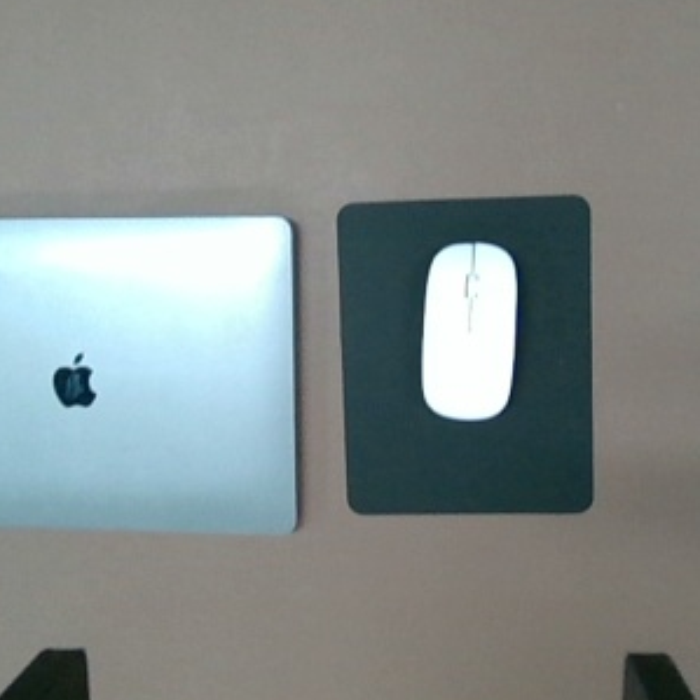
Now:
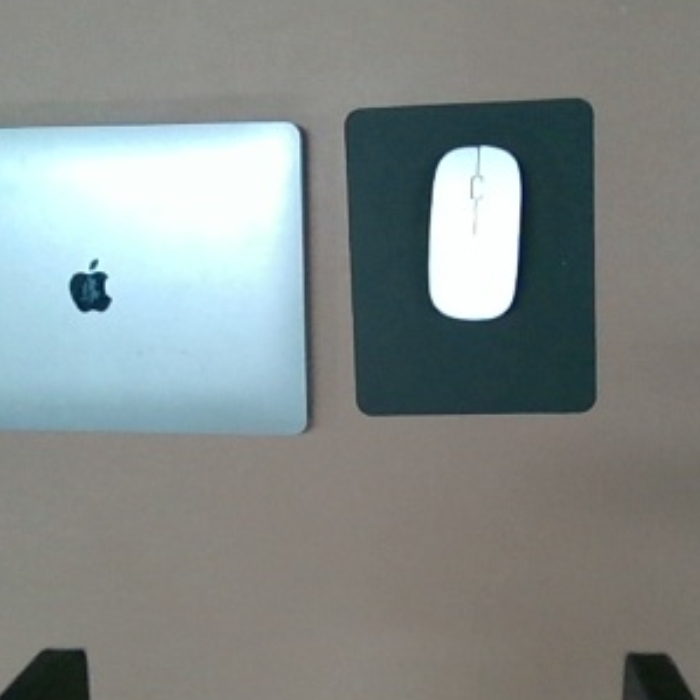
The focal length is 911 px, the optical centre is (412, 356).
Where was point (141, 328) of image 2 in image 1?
[126, 425]
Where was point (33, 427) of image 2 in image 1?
[13, 524]
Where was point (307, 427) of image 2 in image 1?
[297, 526]
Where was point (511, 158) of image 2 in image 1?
[507, 255]
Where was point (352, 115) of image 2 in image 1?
[345, 210]
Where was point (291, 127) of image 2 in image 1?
[282, 221]
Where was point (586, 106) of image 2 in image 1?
[583, 203]
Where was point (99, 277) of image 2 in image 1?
[83, 372]
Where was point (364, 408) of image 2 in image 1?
[355, 508]
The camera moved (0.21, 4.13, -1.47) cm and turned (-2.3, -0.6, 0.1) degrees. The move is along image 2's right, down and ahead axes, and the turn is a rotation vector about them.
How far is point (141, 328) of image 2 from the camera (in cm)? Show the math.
Match in image 1: (126, 425)
Lens distortion: small
With the camera's turn undone = (126, 425) rotated by (2.3, 0.6, -0.1) degrees = (137, 389)
Parallax in y = 389 - 328 = 61 px
Pixels from centre = 389 - 356 = 33 px
Depth = (focal length * move down - pixels from centre * move ahead) / parallax = (911 * 4.13 - 33 * (-1.47)) / 61 = (3762.43 - (-48.51)) / 61 = 3810.94 / 61 = 62.5 cm
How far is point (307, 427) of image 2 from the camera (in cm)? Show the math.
Match in image 1: (297, 526)
Lens distortion: small
With the camera's turn undone = (297, 526) rotated by (2.3, 0.6, -0.1) degrees = (308, 488)
Parallax in y = 488 - 427 = 61 px
Pixels from centre = 488 - 356 = 132 px
Depth = (focal length * move down - pixels from centre * move ahead) / parallax = (911 * 4.13 - 132 * (-1.47)) / 61 = (3762.43 - (-194.04)) / 61 = 3956.47 / 61 = 64.9 cm
